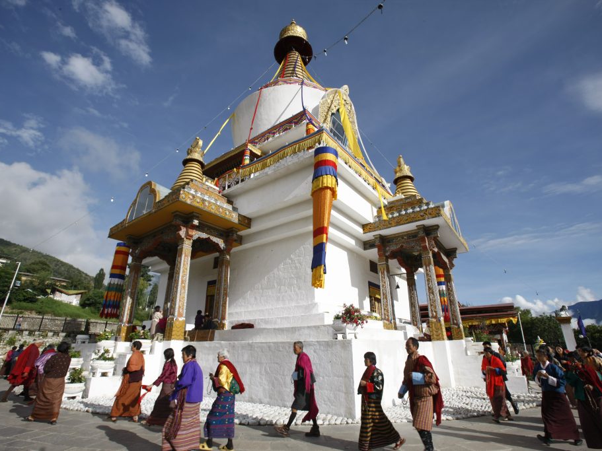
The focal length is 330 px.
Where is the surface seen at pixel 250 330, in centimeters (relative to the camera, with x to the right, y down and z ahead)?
(-152, 313, 971)

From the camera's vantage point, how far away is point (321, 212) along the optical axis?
10.4m

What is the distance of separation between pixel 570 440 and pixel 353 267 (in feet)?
28.9

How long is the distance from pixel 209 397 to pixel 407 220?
8.81 meters

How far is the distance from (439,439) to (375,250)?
9.19m

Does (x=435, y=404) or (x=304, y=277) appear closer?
(x=435, y=404)

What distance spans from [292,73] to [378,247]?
1475 cm

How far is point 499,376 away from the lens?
6.60 m

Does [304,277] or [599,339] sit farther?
[599,339]

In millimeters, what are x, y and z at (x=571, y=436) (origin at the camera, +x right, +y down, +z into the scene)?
(3991, 3103, 4787)

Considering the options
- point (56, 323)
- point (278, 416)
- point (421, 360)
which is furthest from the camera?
point (56, 323)

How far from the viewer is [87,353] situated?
1052 centimetres

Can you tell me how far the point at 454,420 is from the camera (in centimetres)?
635

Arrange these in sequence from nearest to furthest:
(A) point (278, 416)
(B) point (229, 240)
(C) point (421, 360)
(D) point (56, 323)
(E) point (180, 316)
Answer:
(C) point (421, 360) → (A) point (278, 416) → (E) point (180, 316) → (B) point (229, 240) → (D) point (56, 323)

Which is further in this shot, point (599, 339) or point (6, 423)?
point (599, 339)

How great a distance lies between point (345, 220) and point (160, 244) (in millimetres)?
7519

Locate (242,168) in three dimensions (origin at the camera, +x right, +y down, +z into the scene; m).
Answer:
(-2.48, -2.43, 13.88)

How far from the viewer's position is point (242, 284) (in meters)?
13.3

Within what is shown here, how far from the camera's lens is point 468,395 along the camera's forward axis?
8975 millimetres

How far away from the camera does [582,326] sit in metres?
17.8

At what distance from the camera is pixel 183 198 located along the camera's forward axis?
34.6 feet

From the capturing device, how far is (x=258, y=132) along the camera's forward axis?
1805cm

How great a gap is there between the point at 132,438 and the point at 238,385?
197cm
